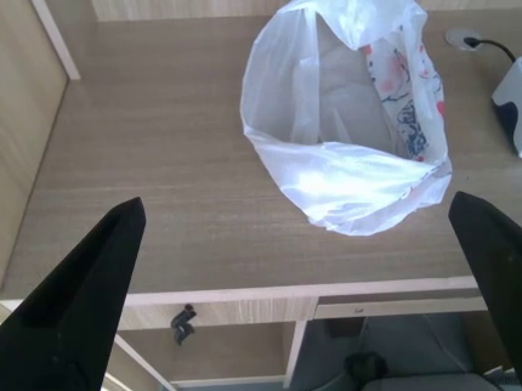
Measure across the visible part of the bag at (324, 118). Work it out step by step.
True size ≈ 22.1 cm
Edge pixels: (245, 128), (442, 105)
Apparent size = √((442 - 245)² + (128 - 105)²) = 198 px
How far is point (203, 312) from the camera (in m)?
0.46
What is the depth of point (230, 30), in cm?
62.2
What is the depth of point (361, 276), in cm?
39.5
